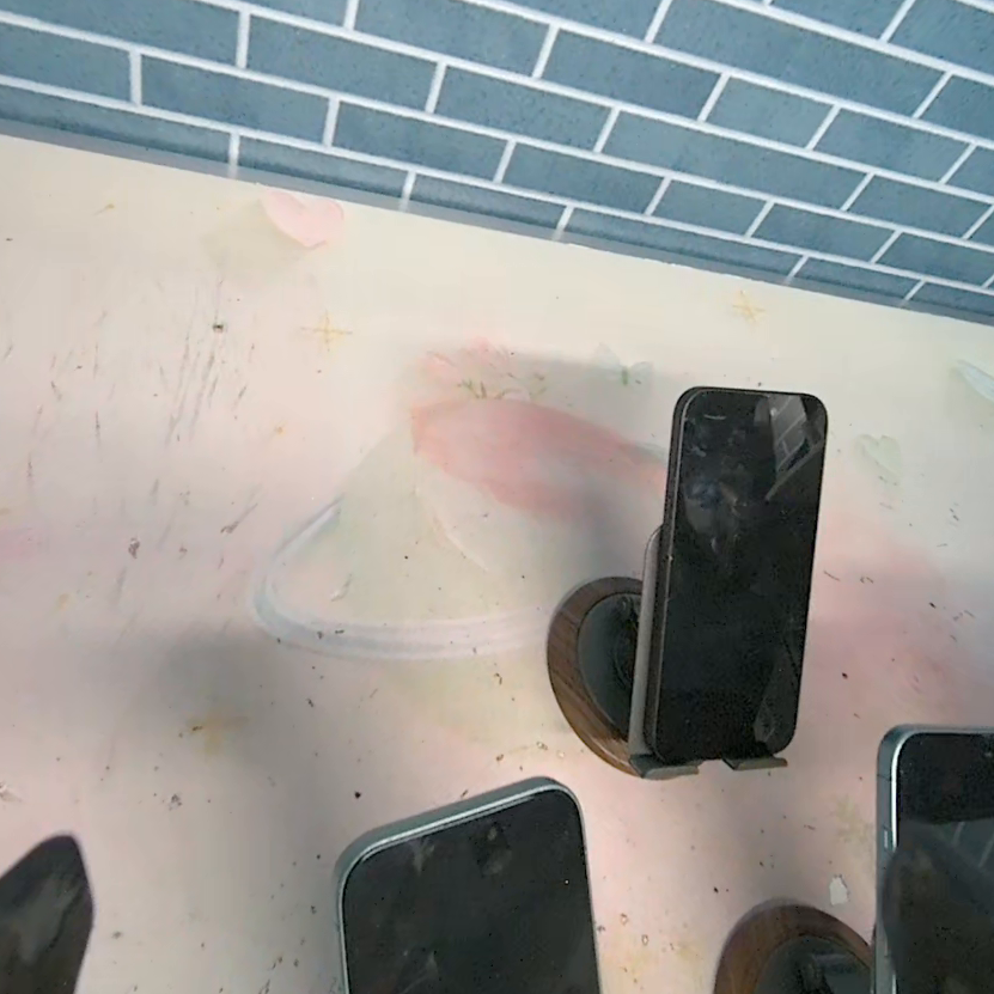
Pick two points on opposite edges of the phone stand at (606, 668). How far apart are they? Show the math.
Actual size: about 9.8 cm
Opposite edges: (580, 586), (642, 777)
Size in the image = sqrt((642 - 580)^2 + (777 - 586)^2) = 201 px
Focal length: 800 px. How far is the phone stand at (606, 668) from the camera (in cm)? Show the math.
Depth = focal length * actual size / size in the image = 800 * 9.8 / 201 = 39.0 cm
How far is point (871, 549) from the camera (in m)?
0.507
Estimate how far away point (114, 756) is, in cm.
31.6
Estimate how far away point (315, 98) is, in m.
0.541
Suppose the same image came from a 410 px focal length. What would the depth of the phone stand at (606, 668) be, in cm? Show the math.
Depth = focal length * actual size / size in the image = 410 * 9.8 / 201 = 20.0 cm
